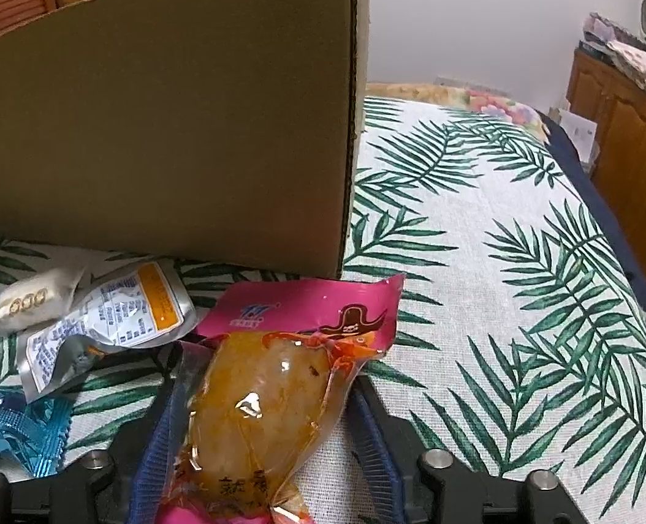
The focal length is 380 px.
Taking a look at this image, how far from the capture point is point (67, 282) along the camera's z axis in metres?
0.14

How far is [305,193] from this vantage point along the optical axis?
0.432ft

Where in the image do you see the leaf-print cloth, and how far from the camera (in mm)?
[490,283], 168 mm

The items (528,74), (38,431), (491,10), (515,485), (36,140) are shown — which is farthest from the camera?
(528,74)

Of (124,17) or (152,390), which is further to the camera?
(152,390)

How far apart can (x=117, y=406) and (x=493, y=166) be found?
0.27 metres

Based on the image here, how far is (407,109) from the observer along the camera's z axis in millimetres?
313

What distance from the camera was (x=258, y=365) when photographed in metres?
0.10

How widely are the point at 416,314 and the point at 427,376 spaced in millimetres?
29

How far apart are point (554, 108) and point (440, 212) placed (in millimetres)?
2112

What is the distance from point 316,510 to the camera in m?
0.10

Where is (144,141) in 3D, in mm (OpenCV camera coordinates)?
(-63, -45, 121)

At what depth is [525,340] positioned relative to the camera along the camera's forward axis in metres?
0.15

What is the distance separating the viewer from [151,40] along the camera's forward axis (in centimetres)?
9.3

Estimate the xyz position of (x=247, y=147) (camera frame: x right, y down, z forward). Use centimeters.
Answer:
(-2.4, -3.9, 12.1)

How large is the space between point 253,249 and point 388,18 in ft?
6.16

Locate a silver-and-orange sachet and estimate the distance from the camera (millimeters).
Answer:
[116, 320], 124 millimeters

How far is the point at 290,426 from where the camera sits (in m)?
0.09
